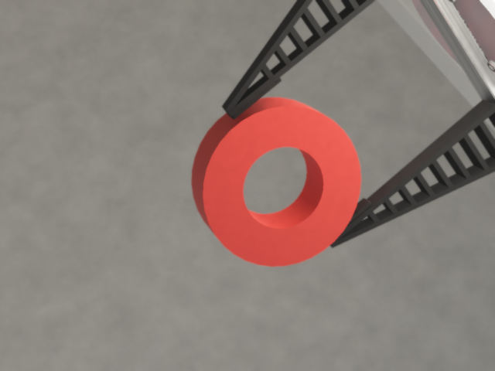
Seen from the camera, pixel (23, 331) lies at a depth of 1.54 meters.
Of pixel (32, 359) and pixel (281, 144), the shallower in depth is pixel (281, 144).
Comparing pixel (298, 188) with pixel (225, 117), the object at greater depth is pixel (298, 188).
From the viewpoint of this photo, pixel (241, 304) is 1.58 meters away.
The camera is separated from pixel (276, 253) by 0.35 meters.
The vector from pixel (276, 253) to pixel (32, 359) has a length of 1.25 meters.
